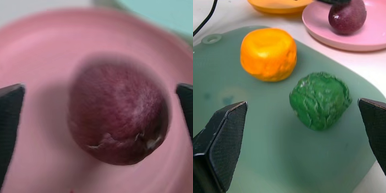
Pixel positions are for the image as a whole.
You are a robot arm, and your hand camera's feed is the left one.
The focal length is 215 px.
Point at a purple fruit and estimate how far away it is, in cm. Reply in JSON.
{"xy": [119, 108], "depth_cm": 9.6}
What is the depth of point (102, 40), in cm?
21.3
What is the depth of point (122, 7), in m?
0.248
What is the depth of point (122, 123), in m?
0.094
